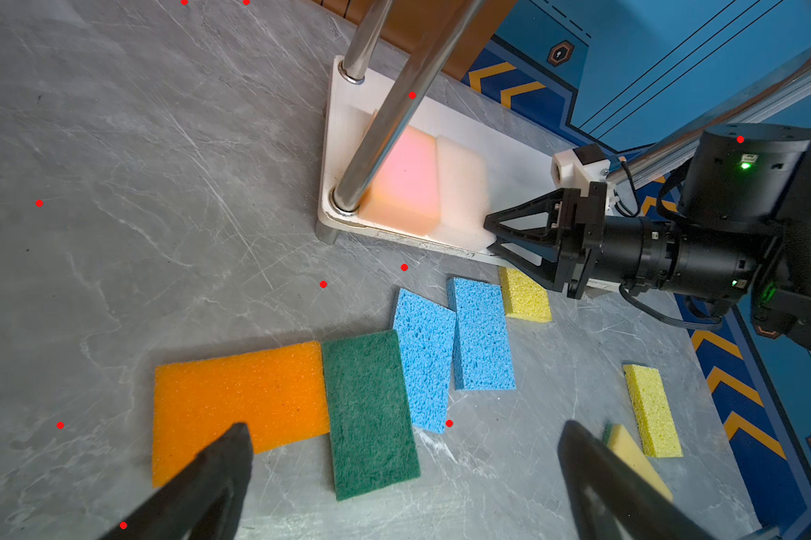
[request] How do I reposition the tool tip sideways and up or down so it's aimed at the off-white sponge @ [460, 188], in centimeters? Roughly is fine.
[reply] 6cm right, 0cm up
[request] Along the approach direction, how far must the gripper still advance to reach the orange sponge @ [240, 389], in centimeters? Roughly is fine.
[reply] About 11cm
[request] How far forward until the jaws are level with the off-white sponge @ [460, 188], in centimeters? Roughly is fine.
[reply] About 26cm
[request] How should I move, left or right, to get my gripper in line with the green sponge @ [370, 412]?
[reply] Left
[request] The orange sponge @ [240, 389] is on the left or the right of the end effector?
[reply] Left
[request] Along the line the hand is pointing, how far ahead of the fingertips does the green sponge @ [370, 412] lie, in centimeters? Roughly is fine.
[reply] About 13cm
